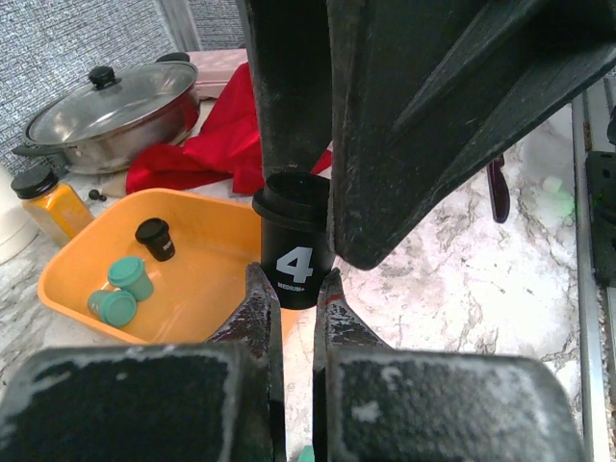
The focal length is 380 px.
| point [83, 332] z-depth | 38 centimeters |
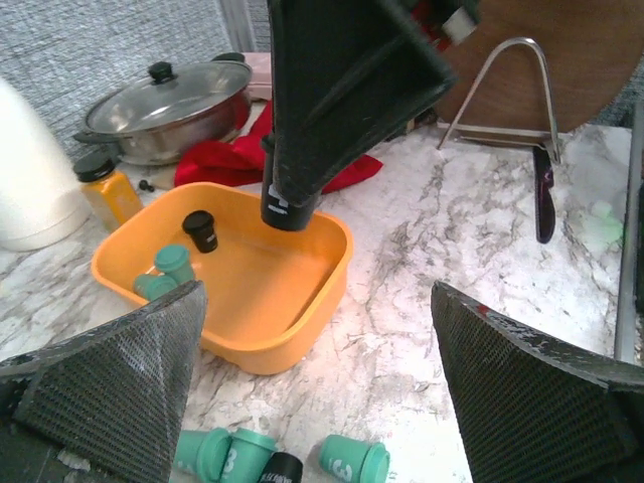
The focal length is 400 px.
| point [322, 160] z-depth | 16 centimeters |
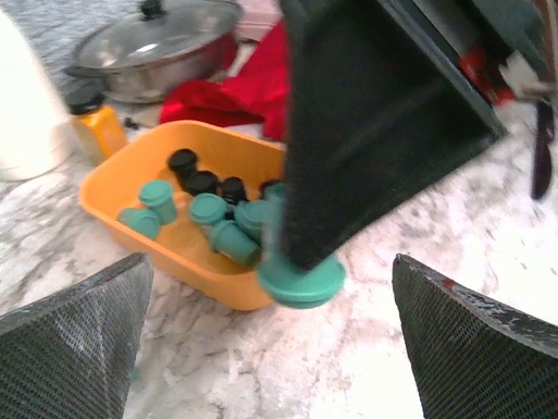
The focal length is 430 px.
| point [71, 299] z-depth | 10 centimeters |
